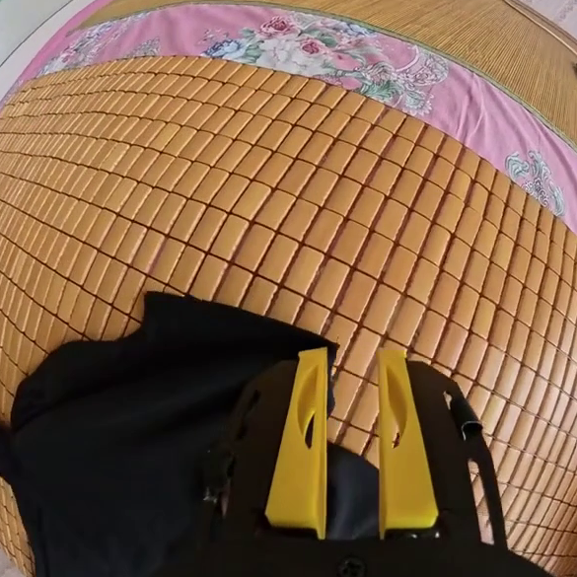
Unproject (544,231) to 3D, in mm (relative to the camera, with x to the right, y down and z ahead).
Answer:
(278, -84, 221)

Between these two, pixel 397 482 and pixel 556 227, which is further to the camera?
pixel 556 227

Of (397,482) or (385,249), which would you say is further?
(385,249)

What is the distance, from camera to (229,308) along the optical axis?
0.216 m

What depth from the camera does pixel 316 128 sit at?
26.1 cm

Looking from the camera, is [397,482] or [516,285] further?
[516,285]

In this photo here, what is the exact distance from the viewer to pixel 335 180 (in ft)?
0.804

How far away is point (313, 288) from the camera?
223 mm

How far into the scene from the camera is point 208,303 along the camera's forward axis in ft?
0.719

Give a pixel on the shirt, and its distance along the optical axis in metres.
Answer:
[125,431], 0.199 metres

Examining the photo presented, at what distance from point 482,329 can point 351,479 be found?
0.588ft

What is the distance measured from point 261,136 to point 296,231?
113mm

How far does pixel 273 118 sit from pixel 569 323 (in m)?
0.390

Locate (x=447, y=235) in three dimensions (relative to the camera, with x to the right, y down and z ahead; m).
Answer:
(0.142, -0.055, 0.226)

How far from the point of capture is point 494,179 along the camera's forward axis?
23.8 centimetres

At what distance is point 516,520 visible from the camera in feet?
0.517

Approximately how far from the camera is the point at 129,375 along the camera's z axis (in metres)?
0.214

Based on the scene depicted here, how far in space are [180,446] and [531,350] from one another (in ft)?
1.118

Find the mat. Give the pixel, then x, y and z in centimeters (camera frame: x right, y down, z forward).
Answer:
[273, 184], at (-1.6, -9.3, 24.8)
